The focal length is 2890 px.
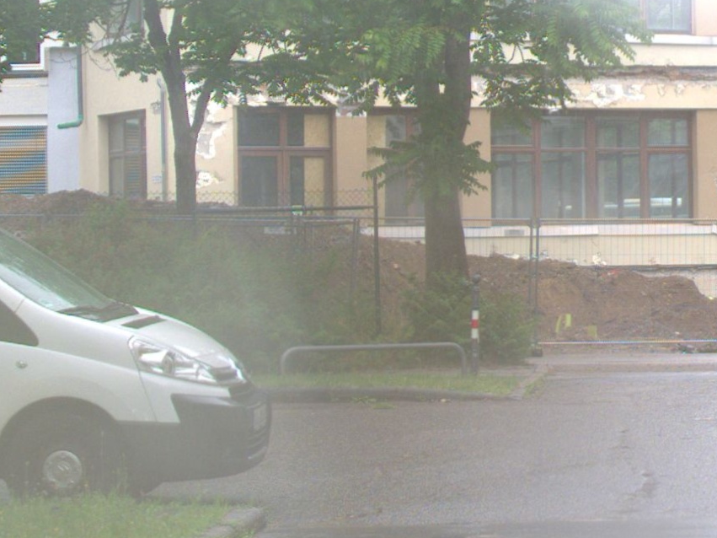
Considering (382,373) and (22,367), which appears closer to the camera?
(22,367)

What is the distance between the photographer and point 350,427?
22705mm

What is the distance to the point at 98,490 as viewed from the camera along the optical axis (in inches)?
623

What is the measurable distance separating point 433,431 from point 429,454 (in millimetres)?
1818

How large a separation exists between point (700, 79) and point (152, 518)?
168 feet

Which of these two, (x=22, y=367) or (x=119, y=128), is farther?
(x=119, y=128)

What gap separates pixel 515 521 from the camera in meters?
16.0

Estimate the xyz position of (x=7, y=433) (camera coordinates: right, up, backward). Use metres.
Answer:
(-1.94, -0.90, -16.07)

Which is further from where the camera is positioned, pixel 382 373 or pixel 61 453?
pixel 382 373

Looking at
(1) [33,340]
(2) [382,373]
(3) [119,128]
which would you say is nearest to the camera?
(1) [33,340]

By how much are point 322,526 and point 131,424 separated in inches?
49.3

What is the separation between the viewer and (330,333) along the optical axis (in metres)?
32.8

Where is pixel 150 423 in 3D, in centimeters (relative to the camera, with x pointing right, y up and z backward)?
(-114, -84, -1595)

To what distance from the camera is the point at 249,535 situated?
566 inches

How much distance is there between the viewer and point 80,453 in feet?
52.7

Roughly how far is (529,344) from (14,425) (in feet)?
59.4

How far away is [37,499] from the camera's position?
50.2 feet

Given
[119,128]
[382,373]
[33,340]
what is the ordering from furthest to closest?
[119,128] → [382,373] → [33,340]

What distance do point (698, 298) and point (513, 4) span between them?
22063mm

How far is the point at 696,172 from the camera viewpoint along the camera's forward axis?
6457cm

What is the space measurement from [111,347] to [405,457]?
4.51 meters

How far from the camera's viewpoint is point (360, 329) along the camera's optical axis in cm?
3339

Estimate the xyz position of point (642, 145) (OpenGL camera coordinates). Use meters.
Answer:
(6.33, 2.74, -64.22)
